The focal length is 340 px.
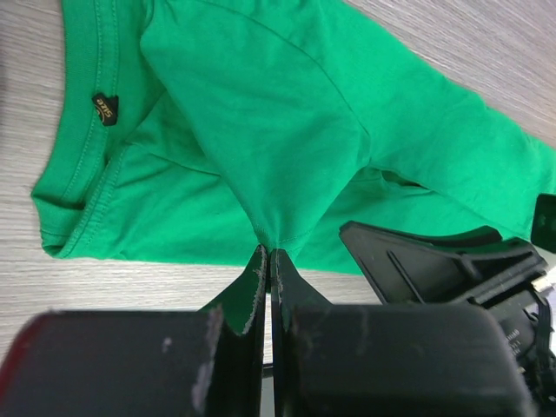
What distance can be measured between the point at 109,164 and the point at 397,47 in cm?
23.5

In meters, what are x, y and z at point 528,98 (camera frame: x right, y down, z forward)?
(0.290, -0.130, 0.391)

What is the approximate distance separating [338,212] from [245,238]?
0.300 ft

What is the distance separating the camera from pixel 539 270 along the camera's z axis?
209mm

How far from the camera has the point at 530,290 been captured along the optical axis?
210 mm

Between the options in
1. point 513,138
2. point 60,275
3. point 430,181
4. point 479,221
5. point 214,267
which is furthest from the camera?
point 479,221

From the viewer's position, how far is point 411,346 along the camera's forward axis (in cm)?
3.2

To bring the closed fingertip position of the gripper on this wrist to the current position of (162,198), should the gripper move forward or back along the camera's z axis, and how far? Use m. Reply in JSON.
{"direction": "forward", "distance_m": 0.082}

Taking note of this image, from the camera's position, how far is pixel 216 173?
244 mm

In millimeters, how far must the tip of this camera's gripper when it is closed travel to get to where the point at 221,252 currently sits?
133

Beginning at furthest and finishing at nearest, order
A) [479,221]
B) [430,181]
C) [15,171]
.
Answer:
[479,221], [430,181], [15,171]

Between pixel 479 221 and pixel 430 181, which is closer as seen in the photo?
pixel 430 181

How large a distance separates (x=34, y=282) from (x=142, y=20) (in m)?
0.179

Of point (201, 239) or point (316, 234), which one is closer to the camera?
point (201, 239)

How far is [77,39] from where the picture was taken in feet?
0.597

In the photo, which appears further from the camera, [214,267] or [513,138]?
[513,138]

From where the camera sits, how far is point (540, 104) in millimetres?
407

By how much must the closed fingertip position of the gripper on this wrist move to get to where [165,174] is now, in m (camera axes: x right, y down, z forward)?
(-0.072, -0.042, 0.076)

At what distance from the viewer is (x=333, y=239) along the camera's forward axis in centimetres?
32.3

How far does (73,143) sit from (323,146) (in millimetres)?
163

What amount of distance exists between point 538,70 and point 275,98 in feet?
1.103

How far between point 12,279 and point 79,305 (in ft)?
0.148

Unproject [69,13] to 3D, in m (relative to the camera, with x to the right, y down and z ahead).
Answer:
(-0.109, -0.103, 0.176)

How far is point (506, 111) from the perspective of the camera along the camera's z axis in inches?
14.99

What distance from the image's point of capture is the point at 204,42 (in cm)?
20.4

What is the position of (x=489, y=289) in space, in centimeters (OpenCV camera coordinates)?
(13.1, 4.9, 20.9)

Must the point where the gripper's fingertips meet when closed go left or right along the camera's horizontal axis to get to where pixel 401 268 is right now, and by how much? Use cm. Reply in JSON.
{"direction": "right", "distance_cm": 8.9}
